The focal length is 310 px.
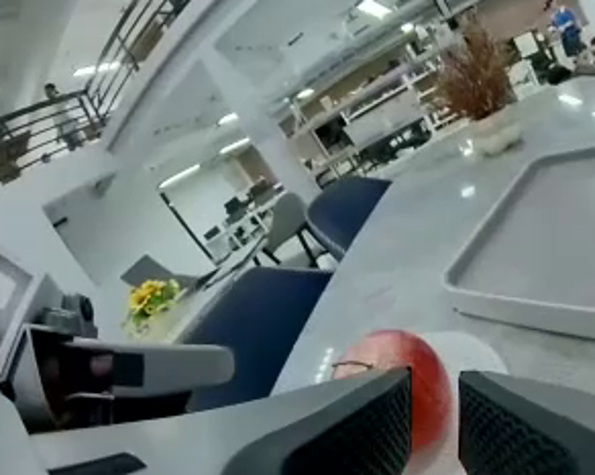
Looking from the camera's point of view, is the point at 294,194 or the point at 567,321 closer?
the point at 567,321

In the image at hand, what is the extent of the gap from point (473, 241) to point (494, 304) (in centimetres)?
9.7

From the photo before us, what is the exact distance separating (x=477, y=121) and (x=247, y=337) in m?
0.578

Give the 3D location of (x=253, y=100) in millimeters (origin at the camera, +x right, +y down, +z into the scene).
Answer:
(-488, -1312, 3035)

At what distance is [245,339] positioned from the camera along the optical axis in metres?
0.521

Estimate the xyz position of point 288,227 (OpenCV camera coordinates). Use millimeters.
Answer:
(-59, -63, 2005)

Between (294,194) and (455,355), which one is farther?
(294,194)

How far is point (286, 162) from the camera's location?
315.9cm

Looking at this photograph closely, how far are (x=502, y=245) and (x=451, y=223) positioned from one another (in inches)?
5.85

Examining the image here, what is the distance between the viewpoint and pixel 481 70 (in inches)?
16.94

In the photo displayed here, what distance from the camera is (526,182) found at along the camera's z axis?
30.7 cm

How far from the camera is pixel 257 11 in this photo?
278.7cm

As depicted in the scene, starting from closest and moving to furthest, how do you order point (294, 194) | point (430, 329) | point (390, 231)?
1. point (430, 329)
2. point (390, 231)
3. point (294, 194)

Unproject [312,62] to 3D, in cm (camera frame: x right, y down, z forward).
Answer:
(4.3, -149.7, 251.5)

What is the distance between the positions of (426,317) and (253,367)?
0.313m

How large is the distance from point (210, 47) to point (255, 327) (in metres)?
3.170

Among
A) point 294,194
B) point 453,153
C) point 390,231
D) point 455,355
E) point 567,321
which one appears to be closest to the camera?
point 567,321

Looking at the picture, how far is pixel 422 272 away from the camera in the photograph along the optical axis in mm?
357

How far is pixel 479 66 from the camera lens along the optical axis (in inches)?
16.83

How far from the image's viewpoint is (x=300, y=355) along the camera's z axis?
40.1cm

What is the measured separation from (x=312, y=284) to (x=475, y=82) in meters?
0.495

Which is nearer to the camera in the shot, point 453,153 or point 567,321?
point 567,321

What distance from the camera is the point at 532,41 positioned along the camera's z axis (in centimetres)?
348.0
